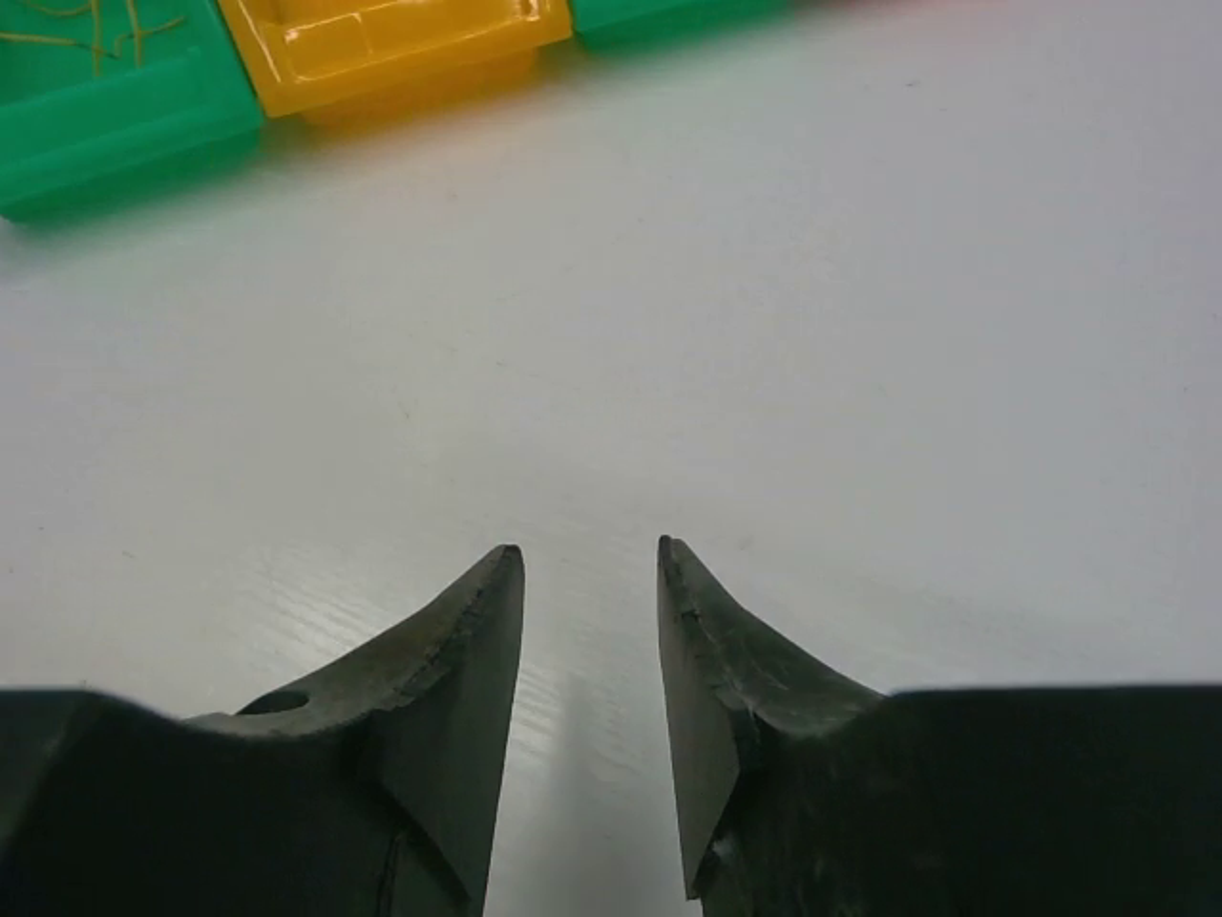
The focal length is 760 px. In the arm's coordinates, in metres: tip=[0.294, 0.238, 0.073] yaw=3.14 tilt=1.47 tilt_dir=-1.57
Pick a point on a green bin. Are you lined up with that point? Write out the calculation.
Green bin: at (113, 115)
Going straight down, the gripper lands at: (611, 654)
Error right in the image ≈ -0.168 m
Error up in the image ≈ 0.180 m
Image right, in the arm's axes = (cos(yaw), sin(yaw)) = (cos(3.14), sin(3.14)) = (-1.000, 0.002)
Image up, in the arm's axes = (-sin(yaw), cos(yaw)) = (-0.002, -1.000)
Move = error right × image right + error up × image up = -0.168 × (-1.000, 0.002) + 0.180 × (-0.002, -1.000) = (0.168, -0.180) m
Goal = tip + move = (0.294, 0.238) + (0.168, -0.180) = (0.462, 0.058) m
Distance to move = √(0.168² + (-0.180)²) = 0.246 m
Lined up (within 0.02 m)? 0.246 ≥ 0.02, so no
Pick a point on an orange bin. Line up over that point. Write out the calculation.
Orange bin: at (382, 50)
Going straight down, the gripper lands at: (611, 654)
Error right in the image ≈ -0.078 m
Error up in the image ≈ 0.214 m
Image right, in the arm's axes = (cos(yaw), sin(yaw)) = (cos(3.14), sin(3.14)) = (-1.000, 0.002)
Image up, in the arm's axes = (-sin(yaw), cos(yaw)) = (-0.002, -1.000)
Move = error right × image right + error up × image up = -0.078 × (-1.000, 0.002) + 0.214 × (-0.002, -1.000) = (0.078, -0.214) m
Goal = tip + move = (0.294, 0.238) + (0.078, -0.214) = (0.372, 0.024) m
Distance to move = √(0.078² + (-0.214)²) = 0.228 m
Lined up before the move (within 0.02 m)? 0.228 ≥ 0.02, so no
